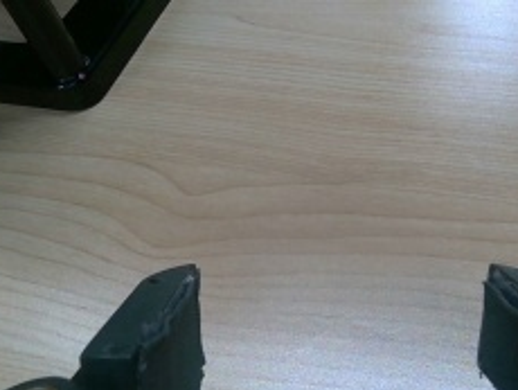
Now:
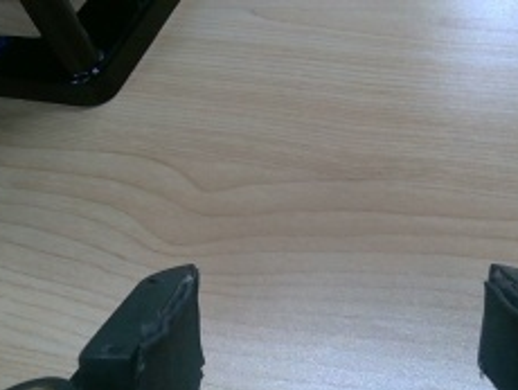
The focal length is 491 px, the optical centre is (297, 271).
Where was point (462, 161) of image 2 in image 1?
[441, 164]
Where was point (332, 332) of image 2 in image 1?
[313, 332]
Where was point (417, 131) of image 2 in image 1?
[398, 135]
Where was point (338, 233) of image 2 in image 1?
[320, 235]
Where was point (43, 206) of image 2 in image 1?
[29, 209]
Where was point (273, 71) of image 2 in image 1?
[257, 76]
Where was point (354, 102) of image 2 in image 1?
[336, 107]
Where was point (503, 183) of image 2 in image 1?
[481, 186]
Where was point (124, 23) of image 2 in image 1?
[110, 29]
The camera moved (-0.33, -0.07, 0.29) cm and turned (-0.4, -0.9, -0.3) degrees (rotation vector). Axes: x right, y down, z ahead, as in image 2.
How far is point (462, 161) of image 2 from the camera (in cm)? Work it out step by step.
In image 1: (441, 164)
Lens distortion: small
Corrected for the turn = (441, 164) rotated by (0.4, 0.9, 0.3) degrees = (450, 161)
Disparity in x = 450 - 462 = -12 px
Pixels from centre = 450 - 297 = 153 px
Depth = (focal length · move right - pixels from centre · move ahead) / disparity = (491 · (-0.33) - 153 · 0.29) / (-12) = (-162.03 - 44.37) / (-12) = -206.4 / (-12) = 17.2 cm
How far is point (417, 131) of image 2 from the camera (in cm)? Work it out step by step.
In image 1: (398, 135)
Lens distortion: small
Corrected for the turn = (398, 135) rotated by (0.4, 0.9, 0.3) degrees = (407, 131)
Disparity in x = 407 - 417 = -10 px
Pixels from centre = 407 - 297 = 110 px
Depth = (focal length · move right - pixels from centre · move ahead) / disparity = (491 · (-0.33) - 110 · 0.29) / (-10) = (-162.03 - 31.9) / (-10) = -193.93 / (-10) = 19.4 cm
